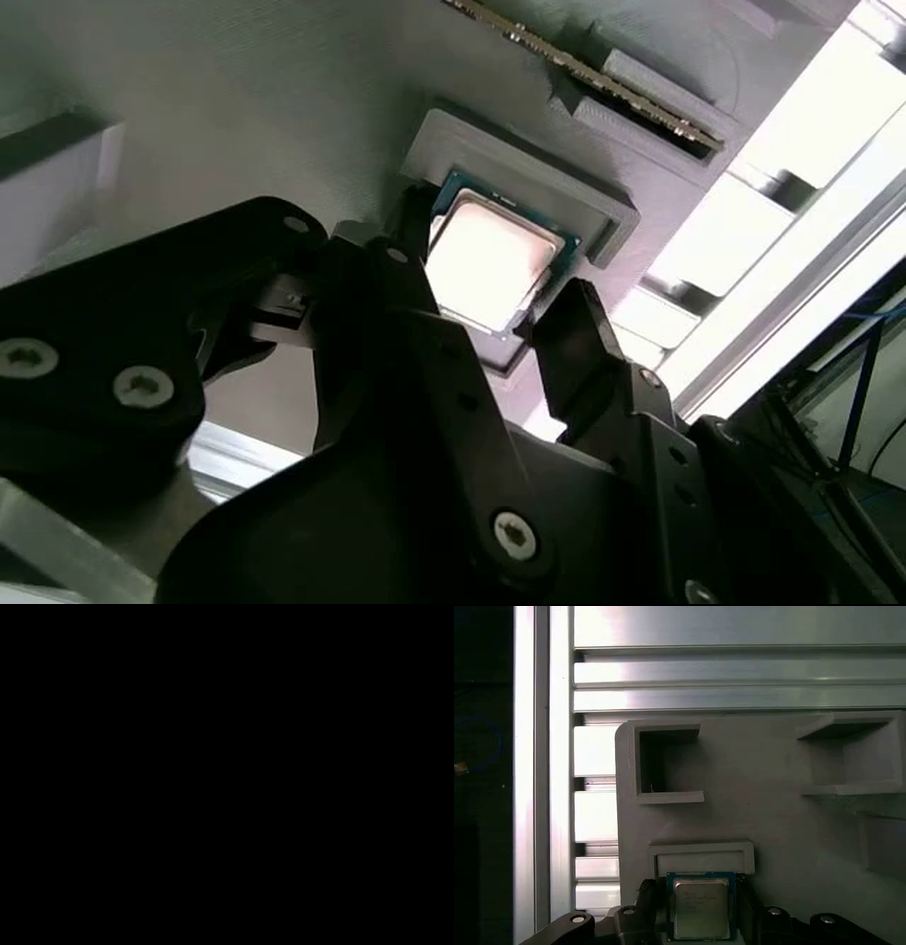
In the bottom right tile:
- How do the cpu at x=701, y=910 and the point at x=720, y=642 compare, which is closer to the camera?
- the cpu at x=701, y=910
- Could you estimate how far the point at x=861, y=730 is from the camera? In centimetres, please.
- 14.4 centimetres
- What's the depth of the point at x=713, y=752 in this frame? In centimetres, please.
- 16.6 centimetres
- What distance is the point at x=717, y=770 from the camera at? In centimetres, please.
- 16.5 centimetres
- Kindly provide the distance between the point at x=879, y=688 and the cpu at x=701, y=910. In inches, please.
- 6.9 inches
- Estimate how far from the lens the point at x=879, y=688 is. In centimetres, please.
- 17.5 centimetres
